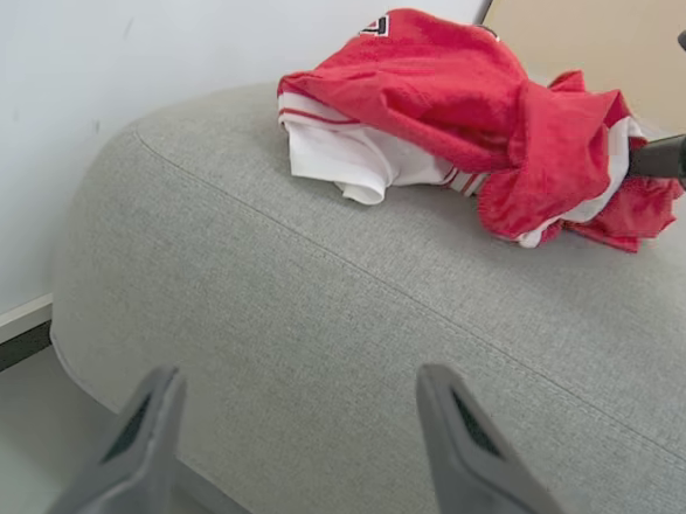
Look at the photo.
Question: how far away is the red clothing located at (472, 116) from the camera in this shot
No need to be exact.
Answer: The depth is 15in.

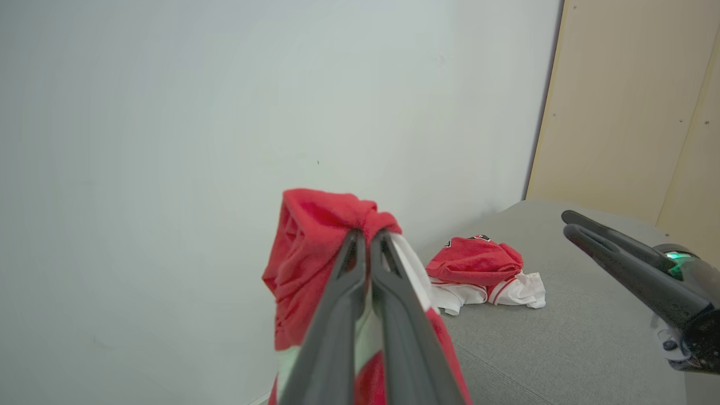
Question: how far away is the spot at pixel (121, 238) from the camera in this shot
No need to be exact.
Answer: The depth is 15in.

